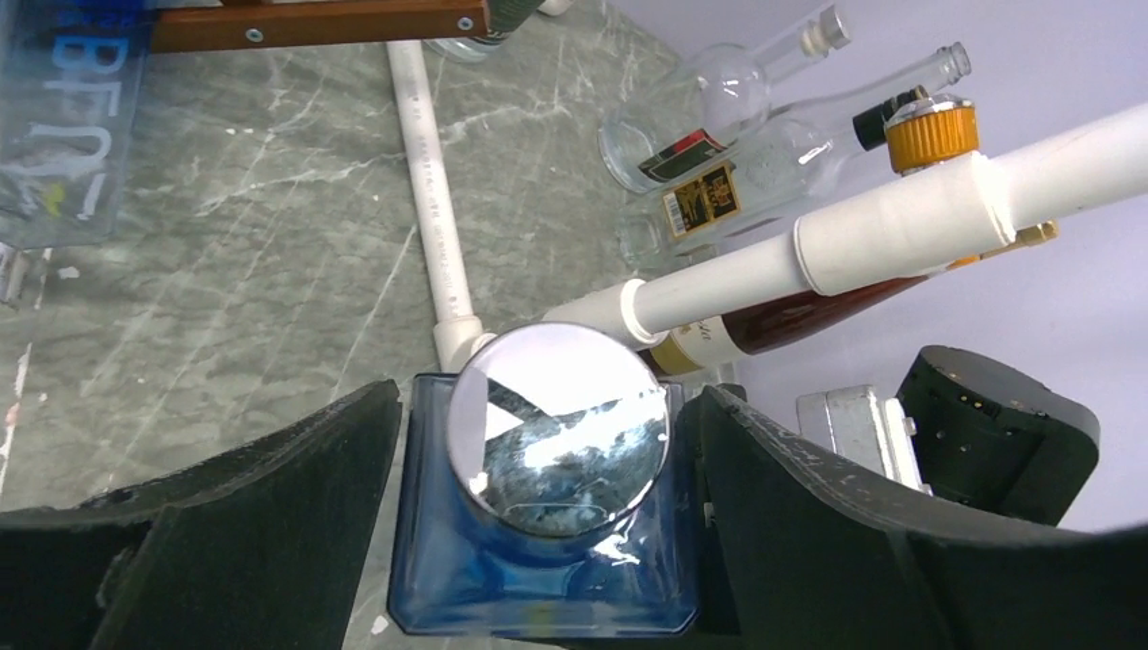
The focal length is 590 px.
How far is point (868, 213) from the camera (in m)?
0.21
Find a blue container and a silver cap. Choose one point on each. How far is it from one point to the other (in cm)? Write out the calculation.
Blue container: pixel (73, 44), depth ~ 25.6 cm
Silver cap: pixel (559, 412), depth ~ 9.2 cm
Offset in the image plane ~ 25.9 cm
Depth offset = 25.6 - 9.2 = 16.4 cm
Straight-line distance = sqrt(offset in the image plane**2 + depth offset**2) = sqrt(25.9**2 + 16.4**2) = 30.7 cm
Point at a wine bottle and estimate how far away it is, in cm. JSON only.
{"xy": [758, 328], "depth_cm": 47.1}
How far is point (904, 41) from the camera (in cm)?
64.5
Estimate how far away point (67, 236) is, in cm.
23.5
